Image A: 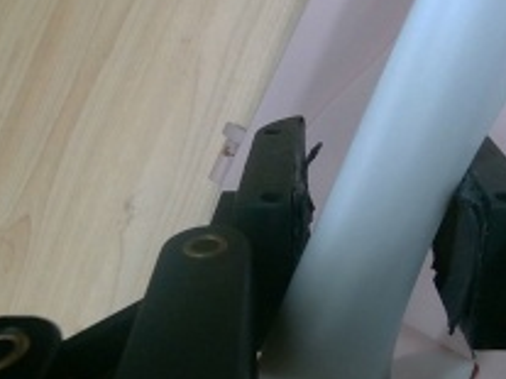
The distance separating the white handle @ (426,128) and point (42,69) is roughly 31 cm.
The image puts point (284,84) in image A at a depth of 29 cm.
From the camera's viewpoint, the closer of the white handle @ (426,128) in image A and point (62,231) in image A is the white handle @ (426,128) in image A.
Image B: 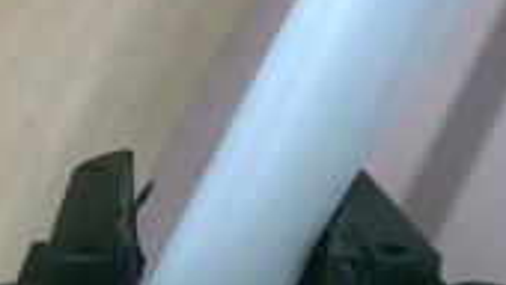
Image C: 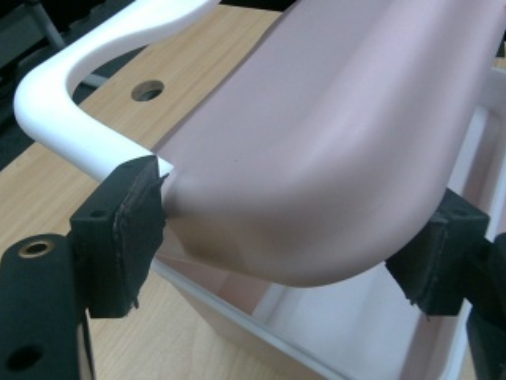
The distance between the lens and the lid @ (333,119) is 7 cm.
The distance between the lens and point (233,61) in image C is 51 cm.
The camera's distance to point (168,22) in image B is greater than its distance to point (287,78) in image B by 26 cm.
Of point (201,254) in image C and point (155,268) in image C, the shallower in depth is point (201,254) in image C.
